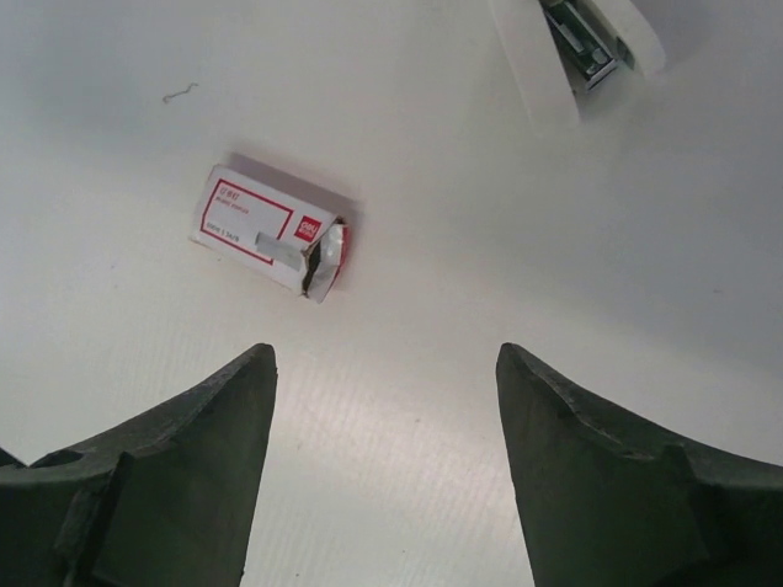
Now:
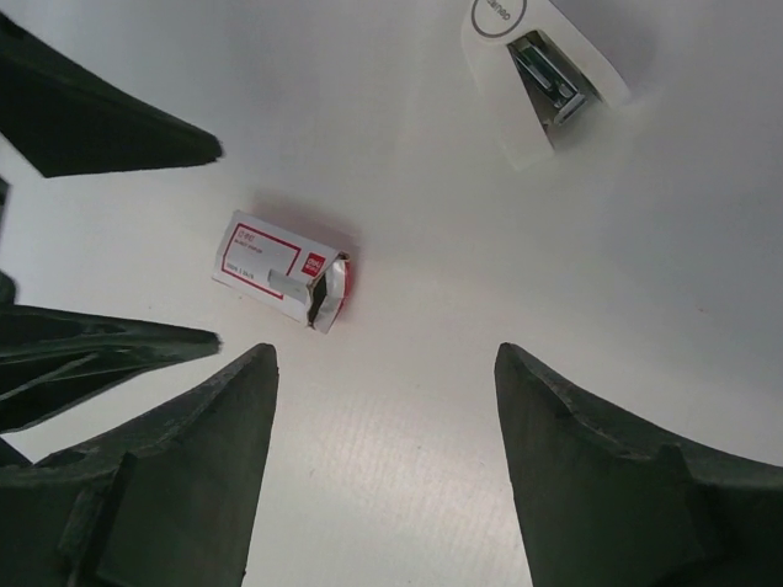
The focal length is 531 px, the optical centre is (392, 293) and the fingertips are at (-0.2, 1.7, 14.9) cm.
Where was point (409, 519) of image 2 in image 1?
[404, 492]
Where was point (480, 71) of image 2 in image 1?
[507, 27]
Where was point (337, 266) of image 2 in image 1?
[334, 231]
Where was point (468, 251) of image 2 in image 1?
[476, 222]
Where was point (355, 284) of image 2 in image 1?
[352, 251]
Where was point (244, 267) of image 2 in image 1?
[227, 228]
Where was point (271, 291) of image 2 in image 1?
[259, 255]
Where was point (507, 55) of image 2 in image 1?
[539, 11]
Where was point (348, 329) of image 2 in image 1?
[344, 298]
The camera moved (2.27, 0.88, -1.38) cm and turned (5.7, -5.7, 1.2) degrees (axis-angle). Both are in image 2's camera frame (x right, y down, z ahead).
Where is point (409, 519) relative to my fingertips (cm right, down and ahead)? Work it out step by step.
Match in image 1: (404, 492)
Lens distortion: small
Corrected for the turn = (404, 492) rotated by (-5.7, 5.7, -1.2) degrees = (464, 556)
Disparity in x = 464 − 409 = 55 px
Pixels from centre = 464 − 392 = 72 px
Depth = (focal length × move right − pixels from centre × move ahead) / disparity = (531 × 2.27 − 72 × (-1.38)) / 55 = (1205.37 − (-99.36)) / 55 = 1304.73 / 55 = 23.7 cm
Right of the camera = (x − centre x) × depth / focal length = (409 − 392) × 23.7 / 531 = 0.8 cm
Down from the camera = (y − centre y) × depth / focal length = (519 − 293) × 23.7 / 531 = 10.1 cm
Offset = (right, down, depth) − fingertips = (0.8, 10.1, 23.7) − (-0.2, 1.7, 14.9) = (1.0, 8.4, 8.8) cm
Between the fingers? no
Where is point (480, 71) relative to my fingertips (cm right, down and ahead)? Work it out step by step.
Match in image 1: (507, 27)
Lens distortion: small
Corrected for the turn = (507, 27) rotated by (-5.7, 5.7, -1.2) degrees = (552, 82)
Disparity in x = 552 − 480 = 72 px
Pixels from centre = 552 − 392 = 160 px
Depth = (focal length × move right − pixels from centre × move ahead) / disparity = (531 × 2.27 − 160 × (-1.38)) / 72 = (1205.37 − (-220.8)) / 72 = 1426.17 / 72 = 19.8 cm
Right of the camera = (x − centre x) × depth / focal length = (480 − 392) × 19.8 / 531 = 3.3 cm
Down from the camera = (y − centre y) × depth / focal length = (71 − 293) × 19.8 / 531 = -8.3 cm
Offset = (right, down, depth) − fingertips = (3.3, -8.3, 19.8) − (-0.2, 1.7, 14.9) = (3.5, -10.0, 4.9) cm
Between the fingers? no
